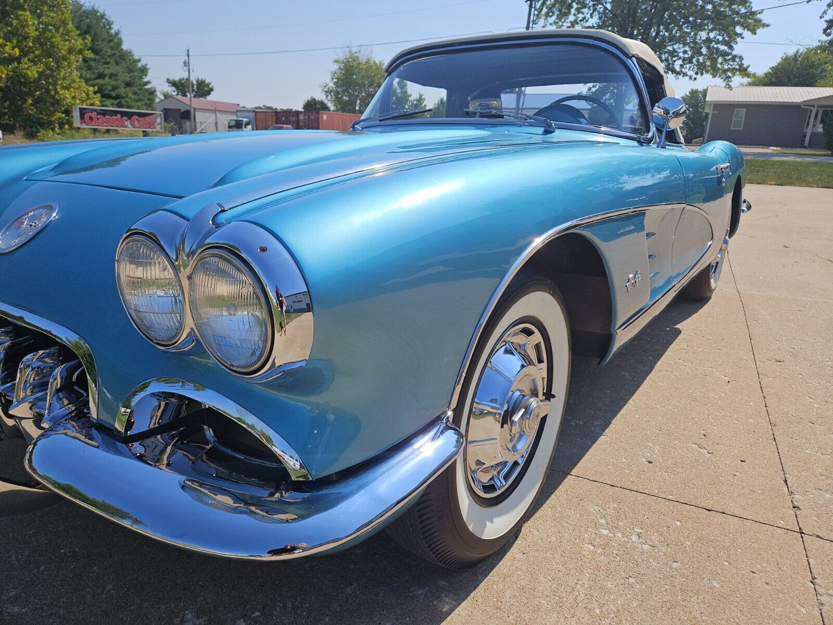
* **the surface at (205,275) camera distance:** 1.3 m
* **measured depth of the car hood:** 1.7 m
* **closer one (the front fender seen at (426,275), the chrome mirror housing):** The front fender
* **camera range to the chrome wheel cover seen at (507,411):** 1.7 m
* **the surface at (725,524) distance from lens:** 1.9 m
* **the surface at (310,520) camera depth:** 1.3 m
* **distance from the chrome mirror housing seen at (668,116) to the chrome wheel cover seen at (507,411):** 1.3 m
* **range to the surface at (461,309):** 1.4 m
